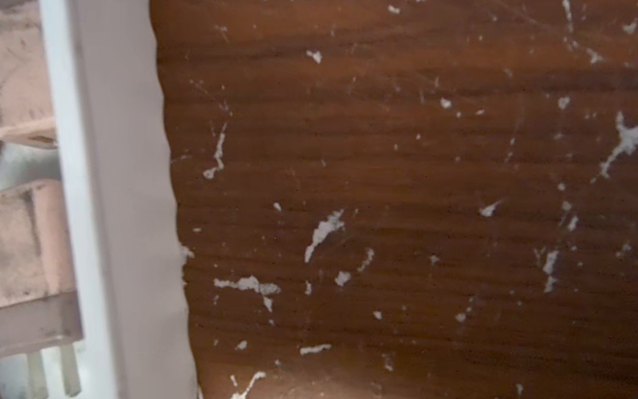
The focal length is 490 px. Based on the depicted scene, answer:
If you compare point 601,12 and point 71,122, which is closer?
point 71,122

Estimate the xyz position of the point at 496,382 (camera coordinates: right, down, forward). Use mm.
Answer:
(51, 51, 146)

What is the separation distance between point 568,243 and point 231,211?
0.098 m

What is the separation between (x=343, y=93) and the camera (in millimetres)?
157

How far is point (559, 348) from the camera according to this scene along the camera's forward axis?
0.145m

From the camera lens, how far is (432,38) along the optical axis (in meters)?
0.156

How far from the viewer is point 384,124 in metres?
0.155

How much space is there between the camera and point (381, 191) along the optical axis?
154mm

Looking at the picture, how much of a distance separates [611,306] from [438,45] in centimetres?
8.4

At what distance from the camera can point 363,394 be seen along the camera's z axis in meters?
0.150

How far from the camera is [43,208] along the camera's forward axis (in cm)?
13.5

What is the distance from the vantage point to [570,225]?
148 mm

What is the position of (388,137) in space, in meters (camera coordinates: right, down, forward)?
(0.020, -0.016, 0.155)

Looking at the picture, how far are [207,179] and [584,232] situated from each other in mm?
111

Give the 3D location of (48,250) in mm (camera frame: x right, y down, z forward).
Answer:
(-78, 13, 133)

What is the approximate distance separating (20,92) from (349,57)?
3.78 inches

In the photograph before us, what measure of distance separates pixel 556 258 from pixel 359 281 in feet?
0.179

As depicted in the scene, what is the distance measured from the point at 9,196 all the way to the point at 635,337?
0.181m

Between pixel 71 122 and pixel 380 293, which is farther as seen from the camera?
pixel 380 293

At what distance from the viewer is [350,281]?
0.153 meters
